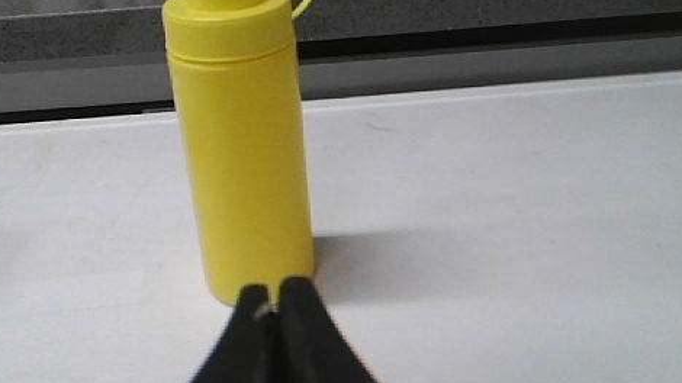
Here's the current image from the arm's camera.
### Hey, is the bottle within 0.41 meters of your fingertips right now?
yes

